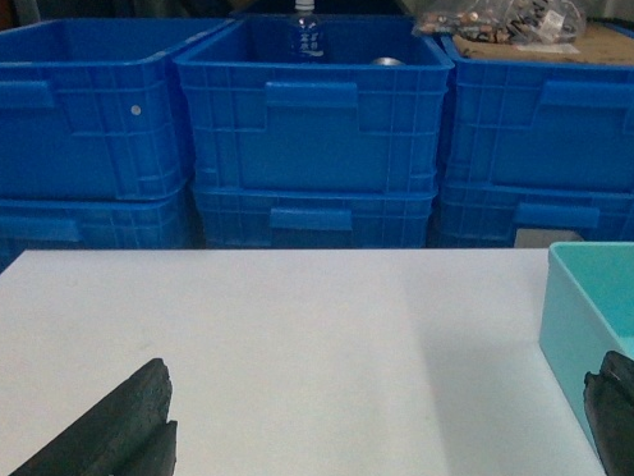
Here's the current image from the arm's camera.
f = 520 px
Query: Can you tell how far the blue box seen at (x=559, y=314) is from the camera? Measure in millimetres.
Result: About 411 mm from the camera.
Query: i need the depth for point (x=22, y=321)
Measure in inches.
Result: The camera is 20.1 in from point (x=22, y=321).
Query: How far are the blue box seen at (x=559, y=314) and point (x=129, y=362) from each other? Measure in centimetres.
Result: It comes to 36.8 cm.
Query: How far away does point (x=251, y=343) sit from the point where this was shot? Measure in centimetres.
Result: The camera is 47.8 cm from point (x=251, y=343).
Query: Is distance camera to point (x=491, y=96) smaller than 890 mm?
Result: yes
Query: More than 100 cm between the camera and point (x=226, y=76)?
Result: no
